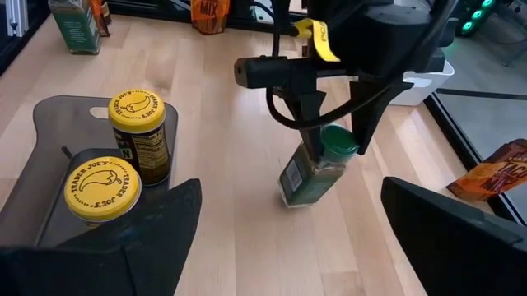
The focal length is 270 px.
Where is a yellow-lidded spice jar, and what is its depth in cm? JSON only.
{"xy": [136, 108], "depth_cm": 24.0}
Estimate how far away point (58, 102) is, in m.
0.27
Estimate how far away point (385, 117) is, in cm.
48.0
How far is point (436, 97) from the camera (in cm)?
51.5
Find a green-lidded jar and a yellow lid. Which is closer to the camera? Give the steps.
Green-lidded jar: pixel (308, 177), depth ≈ 26.8 cm
Yellow lid: pixel (103, 183), depth ≈ 19.2 cm
Depths: 19.2 < 26.8
Closer: yellow lid
